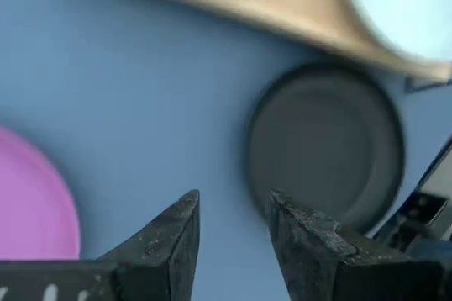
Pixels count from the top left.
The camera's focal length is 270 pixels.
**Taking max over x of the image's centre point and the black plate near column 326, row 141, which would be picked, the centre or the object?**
The object.

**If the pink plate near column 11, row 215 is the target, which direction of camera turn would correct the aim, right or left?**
Left.

